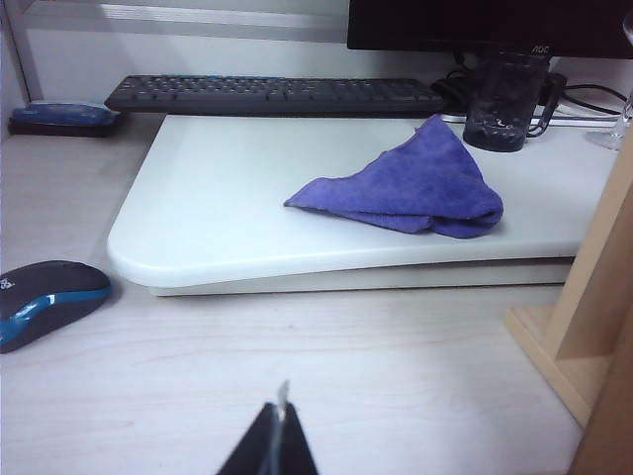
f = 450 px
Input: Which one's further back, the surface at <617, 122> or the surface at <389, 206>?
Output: the surface at <617, 122>
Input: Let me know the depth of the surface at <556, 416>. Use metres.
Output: approx. 0.291 metres
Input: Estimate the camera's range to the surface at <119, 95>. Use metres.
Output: approx. 0.585 metres
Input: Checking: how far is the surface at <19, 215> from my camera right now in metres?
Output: approx. 0.458 metres
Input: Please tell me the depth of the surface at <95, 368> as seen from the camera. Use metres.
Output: approx. 0.300 metres
